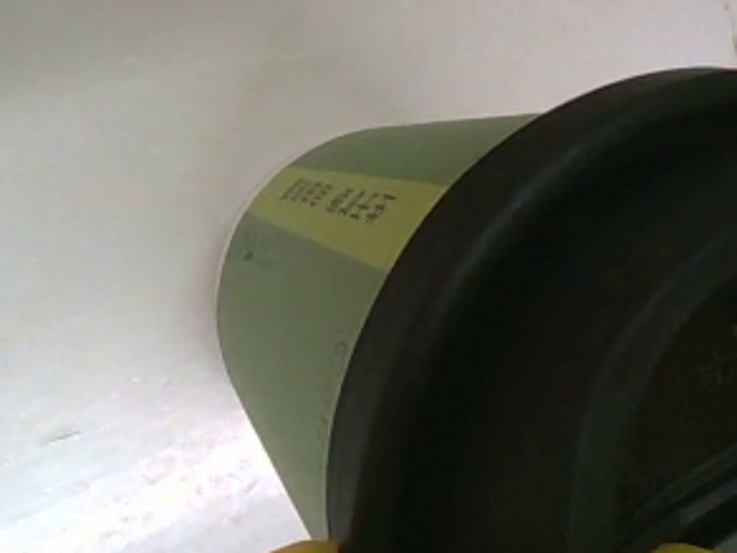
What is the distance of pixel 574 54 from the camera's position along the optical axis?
212 mm

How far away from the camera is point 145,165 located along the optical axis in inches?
7.22

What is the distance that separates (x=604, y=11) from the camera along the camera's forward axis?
213 mm

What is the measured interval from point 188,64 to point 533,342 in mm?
117

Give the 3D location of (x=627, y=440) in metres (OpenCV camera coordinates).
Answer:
(0.021, 0.013, 0.079)

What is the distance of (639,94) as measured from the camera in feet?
0.30

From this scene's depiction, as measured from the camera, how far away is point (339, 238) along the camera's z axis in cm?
13.1

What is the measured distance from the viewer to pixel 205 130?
186mm

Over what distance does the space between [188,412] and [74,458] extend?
0.02m

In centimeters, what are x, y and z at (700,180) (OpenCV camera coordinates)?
(3.1, -0.9, 8.9)

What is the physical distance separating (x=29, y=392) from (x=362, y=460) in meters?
0.11

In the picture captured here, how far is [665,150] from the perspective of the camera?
0.311 ft

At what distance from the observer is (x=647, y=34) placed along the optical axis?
0.22 meters

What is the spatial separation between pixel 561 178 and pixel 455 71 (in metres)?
0.12

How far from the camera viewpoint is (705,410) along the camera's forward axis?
0.288 feet

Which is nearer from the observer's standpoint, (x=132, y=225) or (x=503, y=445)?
(x=503, y=445)

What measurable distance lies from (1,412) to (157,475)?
0.102 feet

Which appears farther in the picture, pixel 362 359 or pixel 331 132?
pixel 331 132

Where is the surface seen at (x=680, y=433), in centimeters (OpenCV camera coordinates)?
(2.8, 1.4, 8.7)

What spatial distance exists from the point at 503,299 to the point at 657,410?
17 millimetres

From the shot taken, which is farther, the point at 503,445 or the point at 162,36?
the point at 162,36
